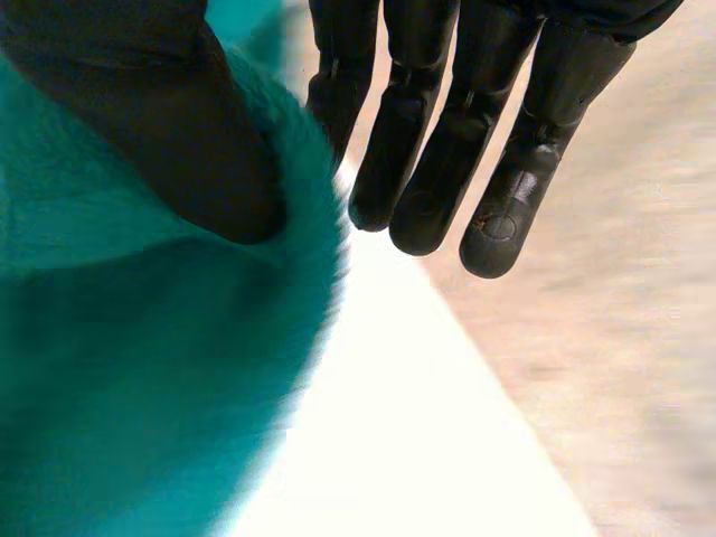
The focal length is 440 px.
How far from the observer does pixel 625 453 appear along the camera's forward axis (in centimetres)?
53.9

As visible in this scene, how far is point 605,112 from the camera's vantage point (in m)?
0.59

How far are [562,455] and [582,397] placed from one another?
3.22 inches

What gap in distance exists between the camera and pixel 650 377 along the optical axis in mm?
534

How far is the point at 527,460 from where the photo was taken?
551mm

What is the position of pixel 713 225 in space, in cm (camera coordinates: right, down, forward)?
(42.7, -4.7, 51.8)

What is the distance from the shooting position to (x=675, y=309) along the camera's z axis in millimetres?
529

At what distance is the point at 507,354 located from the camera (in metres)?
0.62

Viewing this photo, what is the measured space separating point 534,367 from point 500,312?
8.6 centimetres

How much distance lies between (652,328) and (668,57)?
345 mm

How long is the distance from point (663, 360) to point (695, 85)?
0.34 metres

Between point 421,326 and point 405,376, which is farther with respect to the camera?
point 421,326

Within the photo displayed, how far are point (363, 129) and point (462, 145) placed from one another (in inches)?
26.69

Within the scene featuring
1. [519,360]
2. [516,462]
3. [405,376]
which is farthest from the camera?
[519,360]

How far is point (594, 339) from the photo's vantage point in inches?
22.35

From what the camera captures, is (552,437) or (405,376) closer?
(405,376)

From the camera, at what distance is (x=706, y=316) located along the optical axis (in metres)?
0.51

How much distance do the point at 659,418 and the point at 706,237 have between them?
22.5 cm

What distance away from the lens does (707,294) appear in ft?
1.69

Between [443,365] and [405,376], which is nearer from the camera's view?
[405,376]

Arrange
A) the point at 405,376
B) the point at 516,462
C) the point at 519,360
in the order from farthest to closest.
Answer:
1. the point at 519,360
2. the point at 516,462
3. the point at 405,376

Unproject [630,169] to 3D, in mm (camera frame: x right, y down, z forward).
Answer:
(358, -124, 566)

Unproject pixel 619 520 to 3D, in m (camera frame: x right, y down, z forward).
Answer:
(0.325, 0.315, 0.536)
